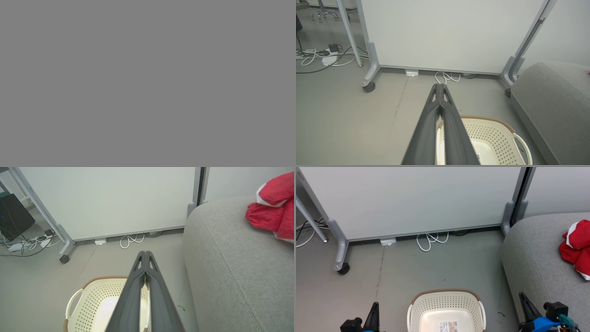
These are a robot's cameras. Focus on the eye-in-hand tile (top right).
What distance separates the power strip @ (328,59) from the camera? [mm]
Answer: I'd estimate 820mm.
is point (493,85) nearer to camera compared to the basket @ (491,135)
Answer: Nope.
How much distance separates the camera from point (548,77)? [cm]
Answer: Looks like 46.8cm.
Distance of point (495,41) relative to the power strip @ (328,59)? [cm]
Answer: It's about 122.8cm.
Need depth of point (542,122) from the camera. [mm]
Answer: About 454mm from the camera.
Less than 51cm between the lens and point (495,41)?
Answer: Nope.
